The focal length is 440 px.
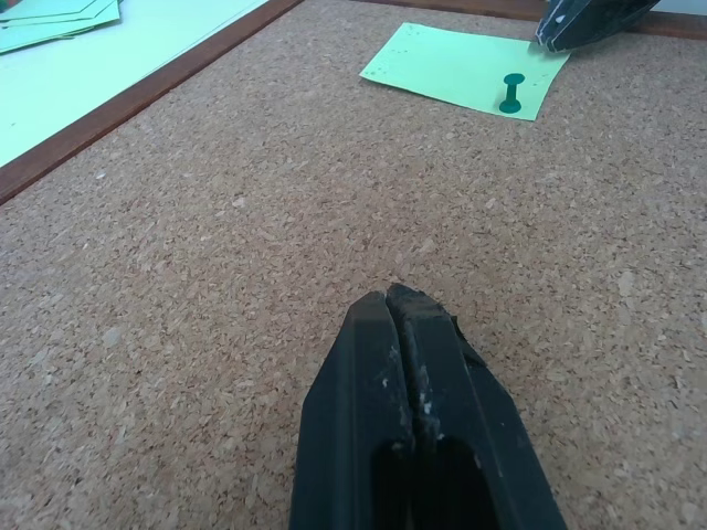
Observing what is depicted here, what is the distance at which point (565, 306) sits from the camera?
0.104 metres

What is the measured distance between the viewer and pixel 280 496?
83mm

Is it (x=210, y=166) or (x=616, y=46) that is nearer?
(x=210, y=166)

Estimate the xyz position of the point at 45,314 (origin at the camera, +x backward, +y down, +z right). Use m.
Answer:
(-0.117, 0.013, -0.084)

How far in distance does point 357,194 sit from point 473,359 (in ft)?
0.240

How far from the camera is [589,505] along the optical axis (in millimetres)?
78

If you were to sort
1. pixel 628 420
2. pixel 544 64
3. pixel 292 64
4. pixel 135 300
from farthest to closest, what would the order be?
1. pixel 292 64
2. pixel 544 64
3. pixel 135 300
4. pixel 628 420

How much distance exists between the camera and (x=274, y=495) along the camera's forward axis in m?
0.084

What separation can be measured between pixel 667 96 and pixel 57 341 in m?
0.209

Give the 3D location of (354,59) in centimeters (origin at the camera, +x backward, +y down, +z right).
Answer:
(-19.4, -9.3, 0.0)

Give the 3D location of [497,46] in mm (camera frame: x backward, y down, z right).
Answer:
(-188, -96, 62)

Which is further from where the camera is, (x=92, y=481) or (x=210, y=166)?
(x=210, y=166)

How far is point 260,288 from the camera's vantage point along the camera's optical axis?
0.116m

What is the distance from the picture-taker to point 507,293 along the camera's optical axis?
108 mm

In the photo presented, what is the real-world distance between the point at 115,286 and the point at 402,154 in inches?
3.82

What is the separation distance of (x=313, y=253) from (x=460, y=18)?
161mm

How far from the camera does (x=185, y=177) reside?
0.489ft

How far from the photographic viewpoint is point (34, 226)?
0.462ft

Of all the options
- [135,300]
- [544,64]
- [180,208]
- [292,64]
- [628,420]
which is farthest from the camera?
[292,64]

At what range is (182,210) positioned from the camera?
138 mm

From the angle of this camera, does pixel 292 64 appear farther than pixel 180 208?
Yes

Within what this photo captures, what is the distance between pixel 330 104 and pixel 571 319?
0.392 ft

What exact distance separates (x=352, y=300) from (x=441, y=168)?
5.7cm
